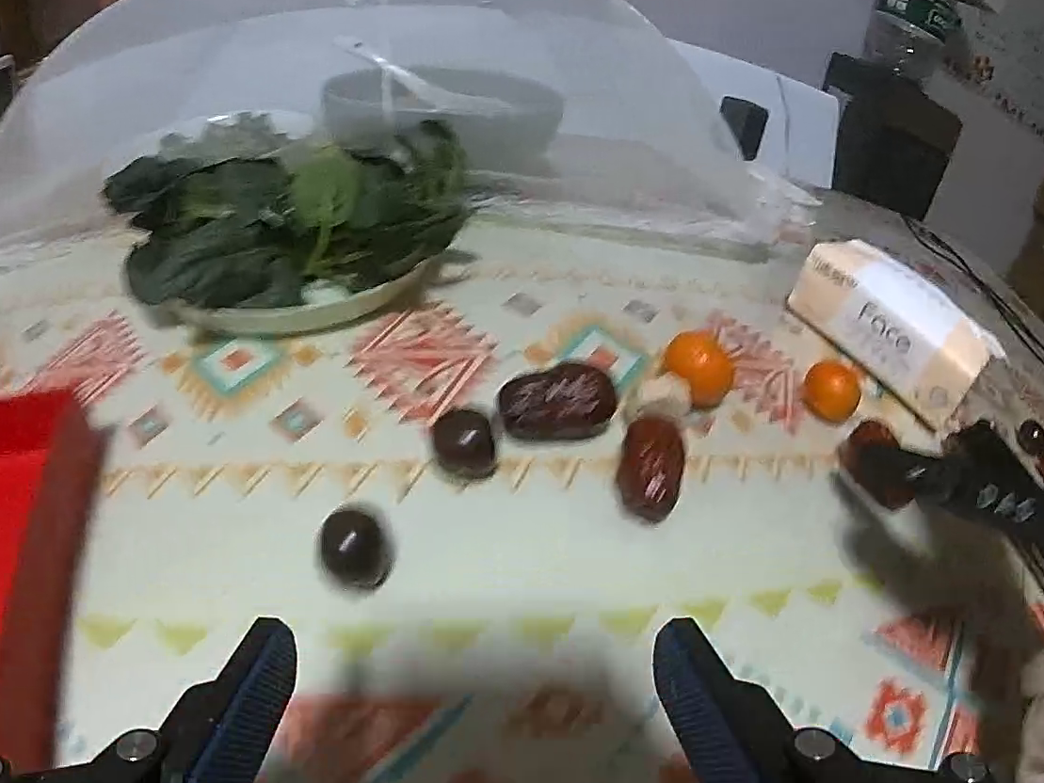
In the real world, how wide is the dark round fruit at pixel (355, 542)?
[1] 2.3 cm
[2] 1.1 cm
[1] 2.3 cm
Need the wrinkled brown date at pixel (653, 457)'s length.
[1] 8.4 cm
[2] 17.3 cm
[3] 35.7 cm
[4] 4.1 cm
[4] 4.1 cm
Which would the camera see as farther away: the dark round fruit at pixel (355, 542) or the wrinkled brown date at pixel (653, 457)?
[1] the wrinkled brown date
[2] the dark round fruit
[1] the wrinkled brown date
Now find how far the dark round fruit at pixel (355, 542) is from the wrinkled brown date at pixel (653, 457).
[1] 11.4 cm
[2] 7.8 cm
[1] 11.4 cm
